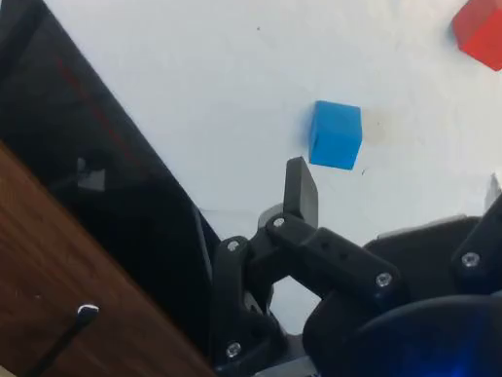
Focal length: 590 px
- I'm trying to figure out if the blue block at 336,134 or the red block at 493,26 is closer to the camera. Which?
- The red block
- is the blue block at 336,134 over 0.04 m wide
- Yes
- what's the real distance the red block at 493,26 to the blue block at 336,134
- 0.182 m
